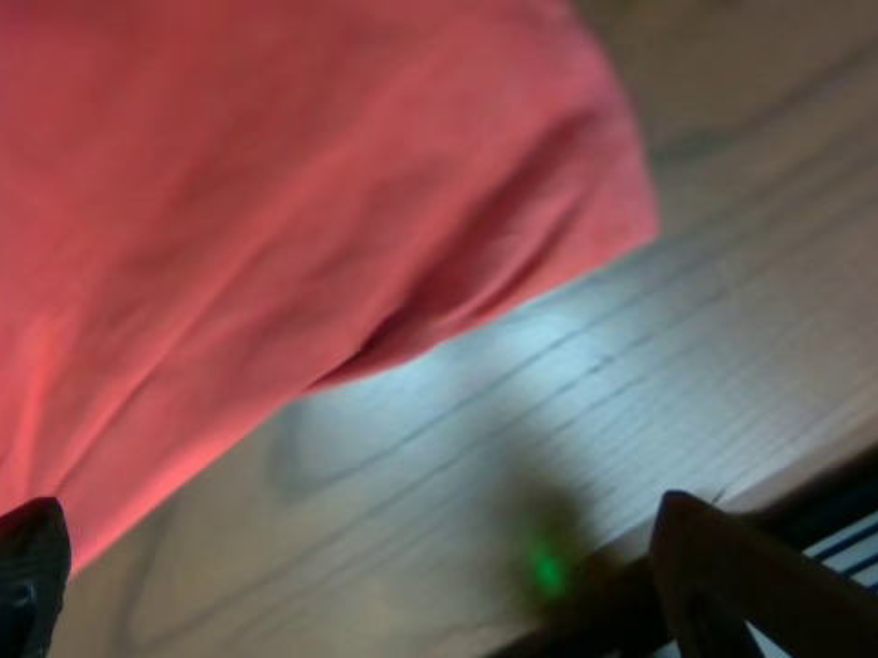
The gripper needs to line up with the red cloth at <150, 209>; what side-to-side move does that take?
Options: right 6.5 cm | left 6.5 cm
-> left 6.5 cm
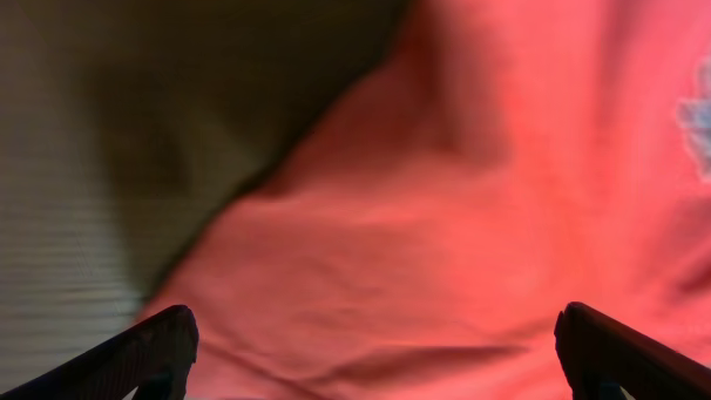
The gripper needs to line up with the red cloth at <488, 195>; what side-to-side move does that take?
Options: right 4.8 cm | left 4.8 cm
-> right 4.8 cm
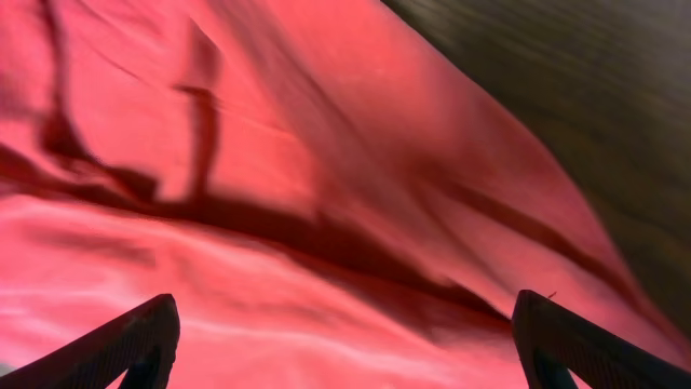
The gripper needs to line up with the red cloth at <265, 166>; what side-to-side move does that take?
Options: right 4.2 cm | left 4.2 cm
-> left 4.2 cm
